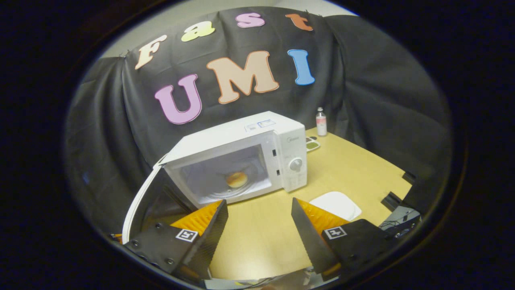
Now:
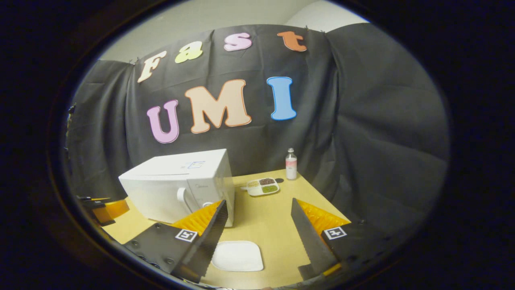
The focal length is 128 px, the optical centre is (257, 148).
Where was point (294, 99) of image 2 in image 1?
[311, 68]
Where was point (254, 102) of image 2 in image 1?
[278, 70]
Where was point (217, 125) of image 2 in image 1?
[247, 92]
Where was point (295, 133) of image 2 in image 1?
[315, 95]
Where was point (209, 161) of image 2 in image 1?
[276, 118]
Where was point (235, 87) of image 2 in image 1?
[260, 57]
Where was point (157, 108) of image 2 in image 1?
[169, 87]
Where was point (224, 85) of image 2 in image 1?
[249, 55]
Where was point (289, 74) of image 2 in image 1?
[304, 48]
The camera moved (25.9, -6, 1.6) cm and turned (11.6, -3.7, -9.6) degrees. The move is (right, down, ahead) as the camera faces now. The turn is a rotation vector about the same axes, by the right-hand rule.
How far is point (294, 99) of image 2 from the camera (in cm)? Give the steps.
In image 1: (311, 68)
Lens distortion: too large to triangulate
Depth ≈ 67.9 cm
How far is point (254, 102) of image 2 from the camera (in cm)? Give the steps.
In image 1: (278, 70)
Lens distortion: too large to triangulate
Depth ≈ 66.6 cm
